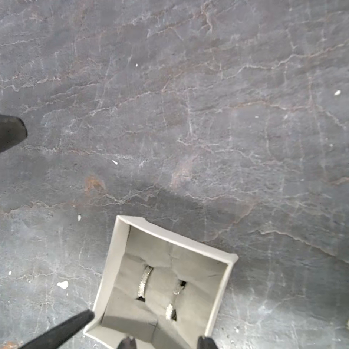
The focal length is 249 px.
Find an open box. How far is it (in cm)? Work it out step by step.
Position in the image: (111, 263)
Edge pixels: (99, 287), (214, 325)
Span in pixels = sqrt((214 - 99)**2 + (325 - 287)**2) = 121 px
Actual span ~ 7.5 cm
Depth = focal length * actual span / span in pixels = 249 * 7.5 / 121 = 15.4 cm
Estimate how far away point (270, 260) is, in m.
0.150
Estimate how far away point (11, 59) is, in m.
0.249
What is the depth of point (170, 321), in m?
0.155
